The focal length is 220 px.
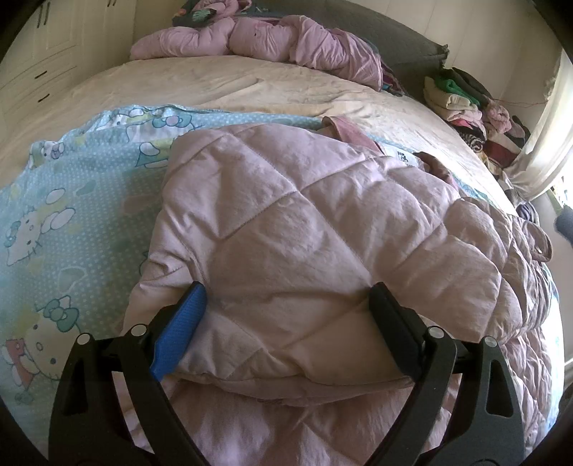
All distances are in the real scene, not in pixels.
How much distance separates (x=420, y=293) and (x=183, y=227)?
0.425 ft

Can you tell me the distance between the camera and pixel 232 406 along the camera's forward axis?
8.0cm

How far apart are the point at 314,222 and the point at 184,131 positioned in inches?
8.22

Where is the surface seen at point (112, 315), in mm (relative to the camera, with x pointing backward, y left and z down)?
(-105, 116, 58)

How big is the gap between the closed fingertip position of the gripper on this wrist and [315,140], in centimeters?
10.5

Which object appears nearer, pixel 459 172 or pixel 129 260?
pixel 129 260

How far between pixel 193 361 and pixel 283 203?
9.0 cm

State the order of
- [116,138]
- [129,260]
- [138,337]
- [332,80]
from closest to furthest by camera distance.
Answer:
[138,337]
[129,260]
[116,138]
[332,80]

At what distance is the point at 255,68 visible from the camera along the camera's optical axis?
2.127ft

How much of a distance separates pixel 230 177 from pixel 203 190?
0.018m

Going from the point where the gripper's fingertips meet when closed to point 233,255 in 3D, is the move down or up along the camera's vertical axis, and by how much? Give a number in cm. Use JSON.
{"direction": "up", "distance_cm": 2.2}

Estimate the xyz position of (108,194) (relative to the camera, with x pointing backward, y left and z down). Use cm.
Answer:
(-16.6, 17.7, -3.4)

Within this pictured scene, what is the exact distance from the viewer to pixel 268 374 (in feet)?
0.244

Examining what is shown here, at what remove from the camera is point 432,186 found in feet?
0.500

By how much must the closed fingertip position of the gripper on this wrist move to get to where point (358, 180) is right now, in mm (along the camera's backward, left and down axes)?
(-4, -47, -65)

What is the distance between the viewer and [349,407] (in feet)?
0.291

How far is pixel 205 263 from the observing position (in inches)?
4.06

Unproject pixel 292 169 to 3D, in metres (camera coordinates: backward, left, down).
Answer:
(-0.132, -0.004, -0.036)

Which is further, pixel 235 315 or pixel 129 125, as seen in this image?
pixel 129 125

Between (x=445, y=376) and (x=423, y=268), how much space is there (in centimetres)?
7.1

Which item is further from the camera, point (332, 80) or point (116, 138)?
point (332, 80)

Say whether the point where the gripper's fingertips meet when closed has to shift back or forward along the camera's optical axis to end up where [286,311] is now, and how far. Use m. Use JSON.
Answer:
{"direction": "back", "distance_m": 0.040}

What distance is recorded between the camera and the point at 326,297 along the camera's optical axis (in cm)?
9.4

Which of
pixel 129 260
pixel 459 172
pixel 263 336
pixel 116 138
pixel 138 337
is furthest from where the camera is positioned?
pixel 459 172

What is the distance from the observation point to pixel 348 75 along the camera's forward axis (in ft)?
2.764

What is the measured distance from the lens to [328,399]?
7.5cm

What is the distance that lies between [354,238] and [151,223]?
0.155 metres
